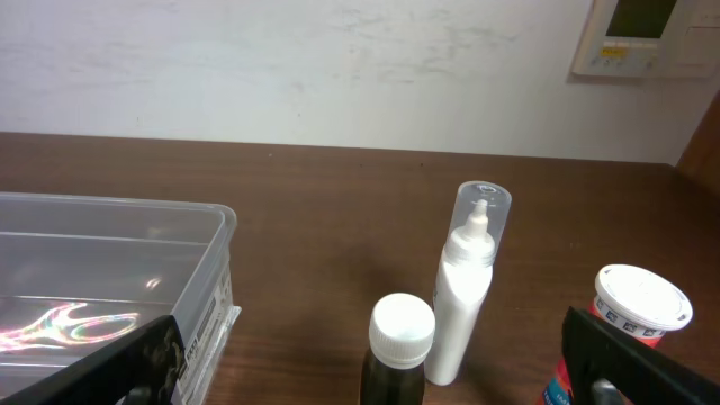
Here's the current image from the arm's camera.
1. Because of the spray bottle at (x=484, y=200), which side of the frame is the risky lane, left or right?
right
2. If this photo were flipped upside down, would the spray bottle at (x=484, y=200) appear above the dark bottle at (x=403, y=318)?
no
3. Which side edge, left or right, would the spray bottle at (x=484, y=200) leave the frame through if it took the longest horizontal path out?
left
